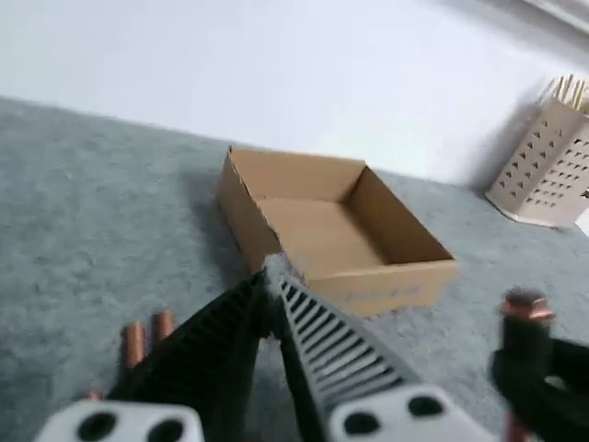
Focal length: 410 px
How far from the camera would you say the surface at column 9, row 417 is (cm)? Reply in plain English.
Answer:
The estimated depth of the surface at column 9, row 417 from the camera is 18.1 centimetres.
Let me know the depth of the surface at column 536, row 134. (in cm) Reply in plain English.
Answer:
The camera sees the surface at column 536, row 134 at a depth of 59.5 centimetres.
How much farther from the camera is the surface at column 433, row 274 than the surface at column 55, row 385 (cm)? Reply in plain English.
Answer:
Relative to the surface at column 55, row 385, the surface at column 433, row 274 is further back by 12.0 centimetres.
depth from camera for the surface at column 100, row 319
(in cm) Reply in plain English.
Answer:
The surface at column 100, row 319 is at a depth of 23.6 centimetres.
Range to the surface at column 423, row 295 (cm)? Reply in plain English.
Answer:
The surface at column 423, row 295 lies at roughly 33.3 centimetres from the camera.
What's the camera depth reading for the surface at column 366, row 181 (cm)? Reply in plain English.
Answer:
In camera coordinates, the surface at column 366, row 181 has a depth of 42.7 centimetres.
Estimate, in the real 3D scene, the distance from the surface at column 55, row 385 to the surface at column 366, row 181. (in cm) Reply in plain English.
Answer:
The segment joining the surface at column 55, row 385 and the surface at column 366, row 181 has a length of 31.9 centimetres.
